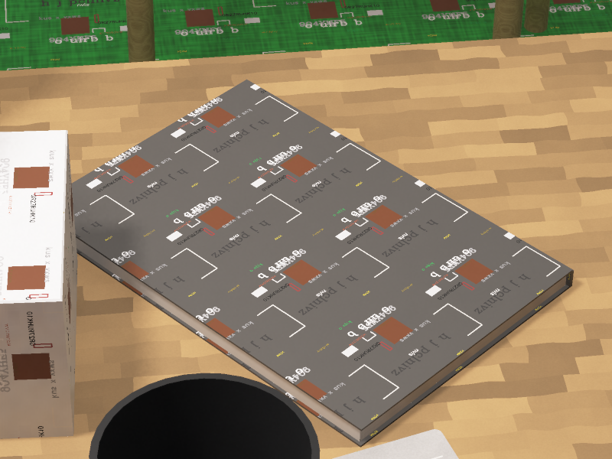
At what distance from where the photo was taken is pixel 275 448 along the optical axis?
2.626 feet

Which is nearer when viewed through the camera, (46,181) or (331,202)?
(46,181)

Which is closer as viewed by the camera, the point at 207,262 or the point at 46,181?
the point at 46,181

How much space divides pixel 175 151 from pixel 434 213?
0.436 feet

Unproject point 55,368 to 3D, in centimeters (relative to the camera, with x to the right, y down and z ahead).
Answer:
(-10.4, 5.8, 87.8)

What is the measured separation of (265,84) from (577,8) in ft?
5.048

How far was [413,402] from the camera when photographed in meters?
0.922

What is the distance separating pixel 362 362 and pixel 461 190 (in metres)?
0.144

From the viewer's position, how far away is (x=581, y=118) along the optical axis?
108.2 centimetres

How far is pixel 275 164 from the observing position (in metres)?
1.033

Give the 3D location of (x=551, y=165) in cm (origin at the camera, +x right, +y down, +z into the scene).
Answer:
(12.2, -3.2, 105.3)

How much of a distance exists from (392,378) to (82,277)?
16.1 centimetres

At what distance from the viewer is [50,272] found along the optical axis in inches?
34.13

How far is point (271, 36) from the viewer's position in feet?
8.314

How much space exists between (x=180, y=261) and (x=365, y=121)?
0.151 meters

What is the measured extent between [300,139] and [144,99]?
0.093 meters

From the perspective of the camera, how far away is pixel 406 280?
96.9 centimetres

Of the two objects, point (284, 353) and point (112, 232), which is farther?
point (112, 232)

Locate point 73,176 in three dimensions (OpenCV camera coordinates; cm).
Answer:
(-11.4, -2.6, 104.2)

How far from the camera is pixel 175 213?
100.4 cm

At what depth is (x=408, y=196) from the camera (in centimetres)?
101.5
